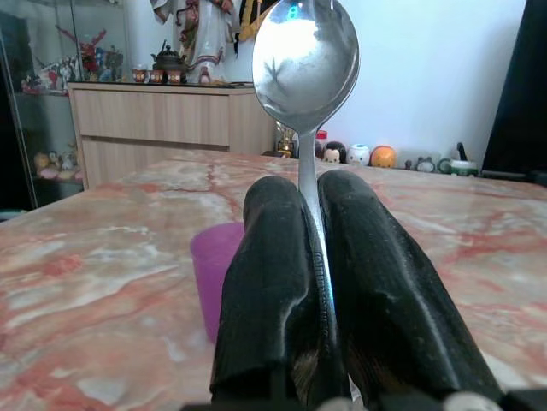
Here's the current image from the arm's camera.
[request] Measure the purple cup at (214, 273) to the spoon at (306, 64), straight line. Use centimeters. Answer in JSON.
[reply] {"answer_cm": 15.2}
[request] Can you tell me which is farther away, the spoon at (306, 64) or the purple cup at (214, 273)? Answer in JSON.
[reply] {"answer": "purple cup"}
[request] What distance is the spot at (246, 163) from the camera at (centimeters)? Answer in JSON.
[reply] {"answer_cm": 83.4}
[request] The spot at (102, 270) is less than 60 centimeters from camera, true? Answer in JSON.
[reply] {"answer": true}
